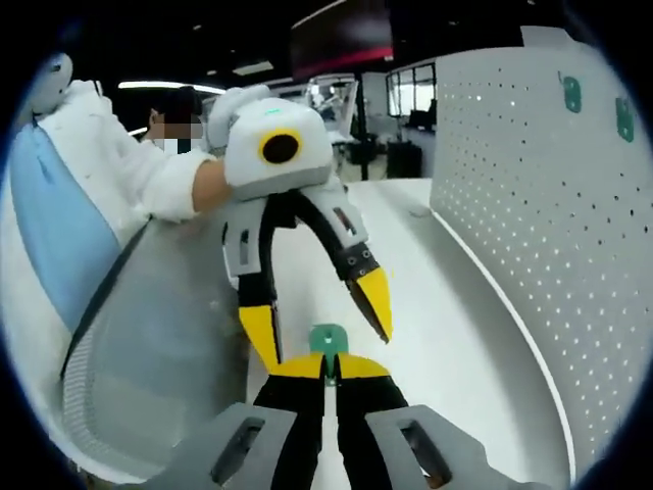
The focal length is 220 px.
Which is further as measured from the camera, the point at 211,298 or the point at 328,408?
the point at 211,298

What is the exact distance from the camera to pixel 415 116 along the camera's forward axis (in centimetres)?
225.8

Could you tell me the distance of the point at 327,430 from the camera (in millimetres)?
163

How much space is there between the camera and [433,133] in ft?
6.57

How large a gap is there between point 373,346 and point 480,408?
159 mm

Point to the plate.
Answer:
(531, 204)

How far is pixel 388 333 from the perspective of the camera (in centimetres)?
13.1

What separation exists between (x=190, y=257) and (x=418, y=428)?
31.7 cm

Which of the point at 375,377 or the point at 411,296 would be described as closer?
the point at 375,377

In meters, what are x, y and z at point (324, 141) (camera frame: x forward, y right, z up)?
(0.128, -0.003, 0.073)

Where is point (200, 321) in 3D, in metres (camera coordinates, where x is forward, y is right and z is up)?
(0.232, -0.166, -0.087)

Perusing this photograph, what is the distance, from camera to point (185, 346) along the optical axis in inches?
7.44

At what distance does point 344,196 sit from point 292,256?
25.1 centimetres

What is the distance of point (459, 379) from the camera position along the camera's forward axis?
7.33 inches

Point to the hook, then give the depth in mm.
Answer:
(329, 336), 131 mm

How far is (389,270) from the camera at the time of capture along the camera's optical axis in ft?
1.14

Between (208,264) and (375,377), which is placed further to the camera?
(208,264)

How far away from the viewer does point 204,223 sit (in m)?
0.31

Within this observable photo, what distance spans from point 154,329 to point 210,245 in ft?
0.57
